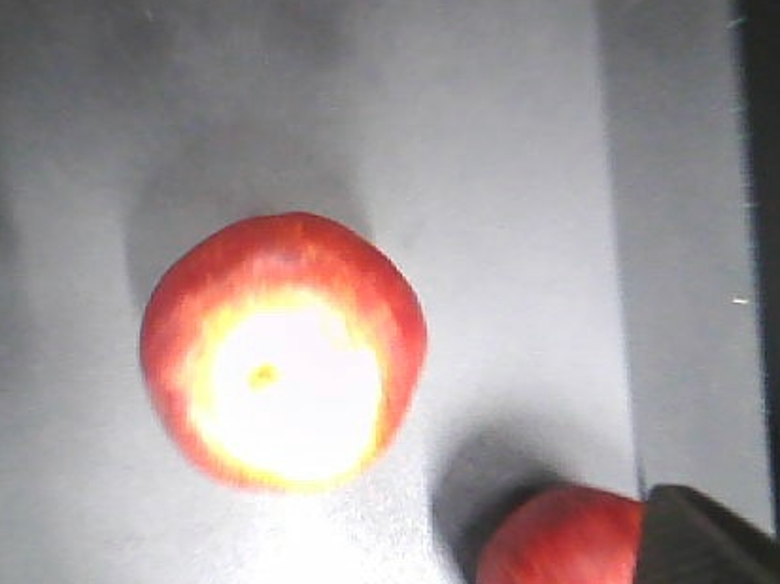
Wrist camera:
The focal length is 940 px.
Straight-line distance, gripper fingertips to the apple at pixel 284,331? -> Around 4.0 in to the apple at pixel 284,331.
